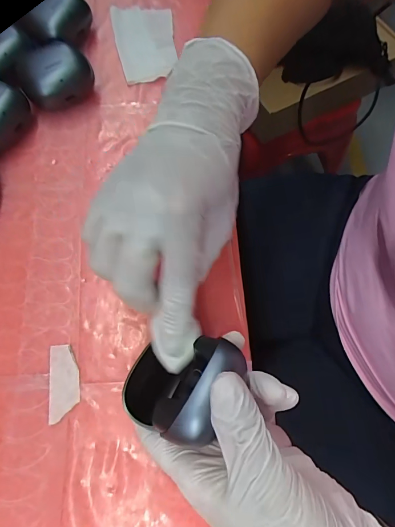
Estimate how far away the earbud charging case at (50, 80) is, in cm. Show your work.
Edges: (23, 89), (90, 64)
Physical size: about 6.0 cm
Size in the image = sqrt((90 - 23)^2 + (89 - 64)^2) = 72 px
Focal length: about 340 px
Distance = focal length * physical size / size in the image = 340 * 6.0 / 72 = 28.3 cm
